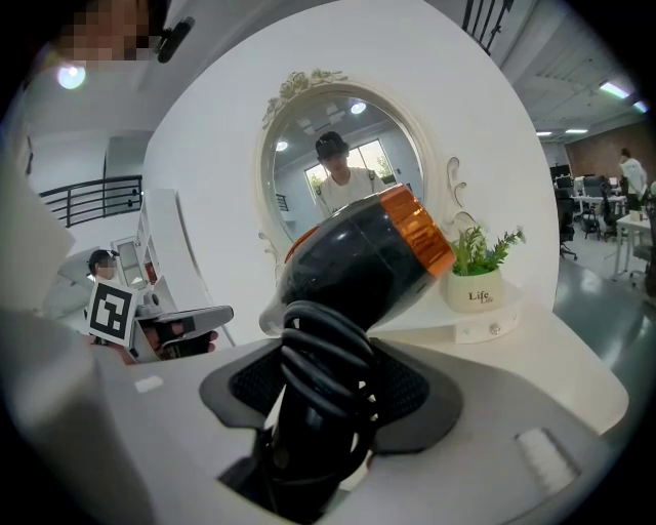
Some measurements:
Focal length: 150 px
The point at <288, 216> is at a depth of 48.7 centimetres.
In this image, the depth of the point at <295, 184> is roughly 45.1 centimetres.
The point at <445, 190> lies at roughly 28.7 centimetres from the camera.
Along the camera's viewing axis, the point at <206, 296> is 101.0 centimetres out.
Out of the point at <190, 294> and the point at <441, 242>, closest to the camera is the point at <441, 242>.
